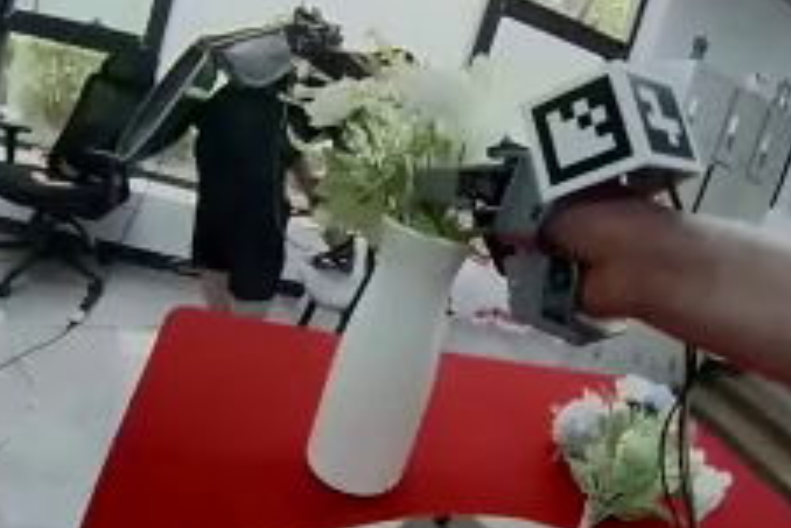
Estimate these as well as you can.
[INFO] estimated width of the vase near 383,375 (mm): 81
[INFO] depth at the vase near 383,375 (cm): 40.6
